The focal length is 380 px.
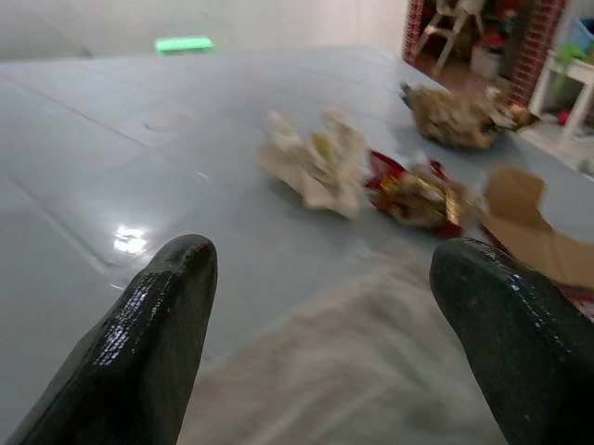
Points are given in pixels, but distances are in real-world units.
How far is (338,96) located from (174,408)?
1.592 ft

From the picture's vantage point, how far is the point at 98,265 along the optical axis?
238 millimetres

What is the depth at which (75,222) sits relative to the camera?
0.911 ft

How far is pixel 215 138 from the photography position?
397mm

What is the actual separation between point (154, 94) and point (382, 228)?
0.431 meters

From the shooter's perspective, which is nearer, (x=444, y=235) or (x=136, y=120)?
(x=444, y=235)

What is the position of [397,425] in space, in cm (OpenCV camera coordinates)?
(4.0, 8.0, 14.9)

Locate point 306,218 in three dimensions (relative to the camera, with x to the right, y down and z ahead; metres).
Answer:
(0.006, -0.003, 0.272)

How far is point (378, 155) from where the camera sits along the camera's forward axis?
0.874ft

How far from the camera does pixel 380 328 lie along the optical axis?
0.615 feet

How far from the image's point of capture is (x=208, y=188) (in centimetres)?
31.1

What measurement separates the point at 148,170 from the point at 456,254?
311 mm

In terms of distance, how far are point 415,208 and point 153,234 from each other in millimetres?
178

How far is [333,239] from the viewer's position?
0.250 meters

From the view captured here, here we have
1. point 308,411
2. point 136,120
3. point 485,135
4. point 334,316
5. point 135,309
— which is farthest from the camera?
point 136,120

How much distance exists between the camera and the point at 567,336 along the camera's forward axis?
6.1 centimetres

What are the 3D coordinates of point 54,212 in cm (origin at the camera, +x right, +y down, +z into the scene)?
(-18.8, -0.8, 28.9)

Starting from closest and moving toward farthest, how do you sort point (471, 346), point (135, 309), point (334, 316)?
point (135, 309), point (471, 346), point (334, 316)

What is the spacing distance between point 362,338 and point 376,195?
0.363 ft

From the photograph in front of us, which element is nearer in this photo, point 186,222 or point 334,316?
point 334,316

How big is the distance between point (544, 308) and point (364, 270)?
15.9 cm

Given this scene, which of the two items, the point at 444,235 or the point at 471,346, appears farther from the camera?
the point at 444,235

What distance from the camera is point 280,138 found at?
0.907 feet
